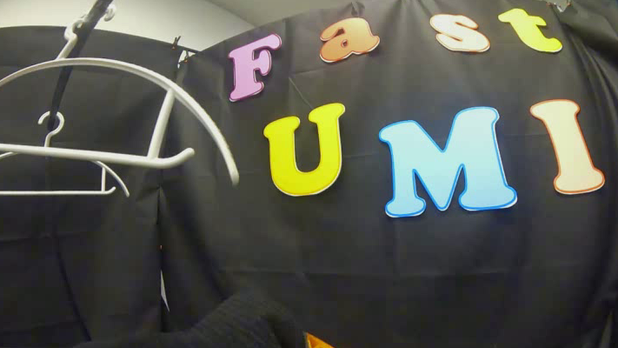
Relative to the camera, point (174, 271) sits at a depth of 91.9 centimetres.
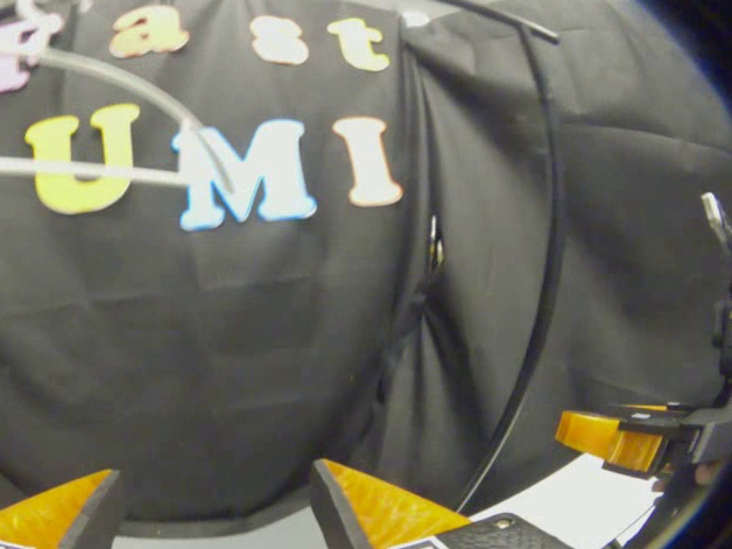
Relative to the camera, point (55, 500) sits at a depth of 6.6 centimetres.
